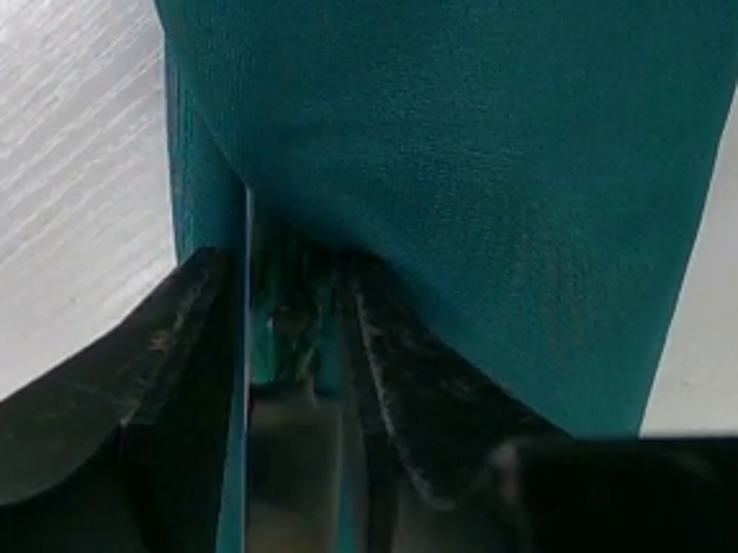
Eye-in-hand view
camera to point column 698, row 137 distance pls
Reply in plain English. The distance between the lens and point column 698, row 137 is 16.5 centimeters.
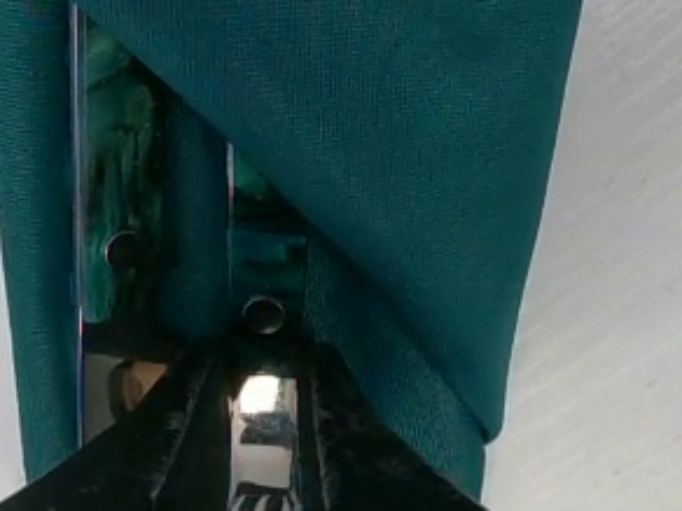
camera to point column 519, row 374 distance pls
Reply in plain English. The distance between the lens and point column 519, row 374 is 17.1 centimeters.
